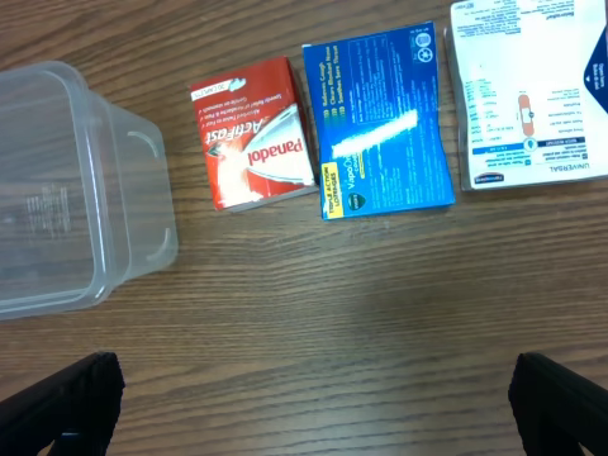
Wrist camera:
- the red Panadol box at <256, 150> range from camera (cm): 26.9
- distance from camera to the blue box at <374, 123> (cm): 25.0
- the point at <560, 55> depth value (cm): 22.3
- depth order the point at <304, 133> vs the white box at <532, 93> - farther: point at <304, 133>
- distance between the point at <538, 42> and the white box at <532, 93> (cm): 2.9
